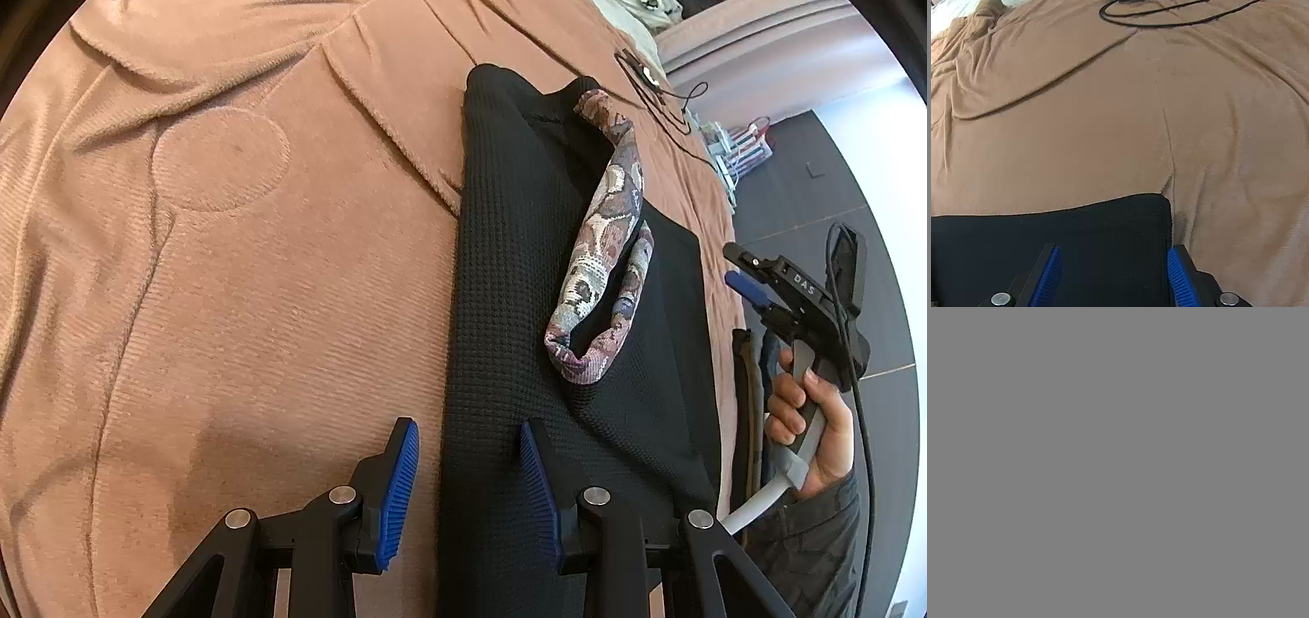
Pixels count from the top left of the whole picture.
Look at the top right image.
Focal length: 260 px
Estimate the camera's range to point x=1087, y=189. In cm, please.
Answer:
23.6
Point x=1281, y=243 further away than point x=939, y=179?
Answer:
No
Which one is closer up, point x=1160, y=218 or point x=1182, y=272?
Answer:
point x=1182, y=272
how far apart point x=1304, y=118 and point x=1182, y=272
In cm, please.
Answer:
22.0
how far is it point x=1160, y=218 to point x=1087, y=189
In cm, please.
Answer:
8.0
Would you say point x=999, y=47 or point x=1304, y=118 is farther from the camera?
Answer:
point x=999, y=47
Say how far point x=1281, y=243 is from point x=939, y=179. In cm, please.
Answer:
41.1
